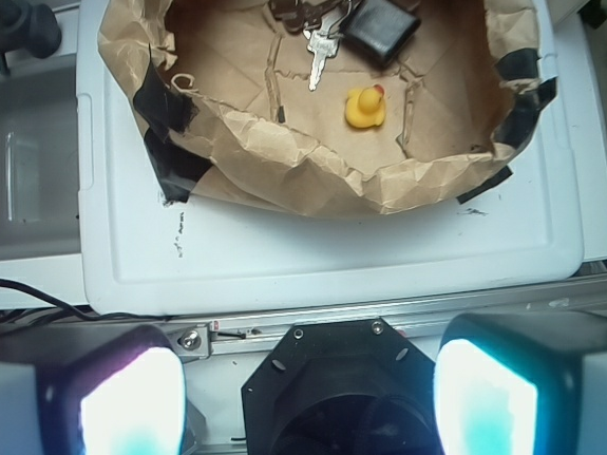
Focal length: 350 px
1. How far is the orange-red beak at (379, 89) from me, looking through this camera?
About 0.267 m.
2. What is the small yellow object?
A rubber duck
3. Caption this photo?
A robot gripper's view of a brown paper-lined container holding small items on a white plastic surface.
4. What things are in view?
A yellow rubber duck, keys, a dark wallet-like item, crumpled brown paper, black tape, a white plastic surface, metal rails and two glowing gripper fingers.
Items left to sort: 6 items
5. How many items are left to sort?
6 items
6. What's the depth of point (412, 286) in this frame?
About 0.284 m.
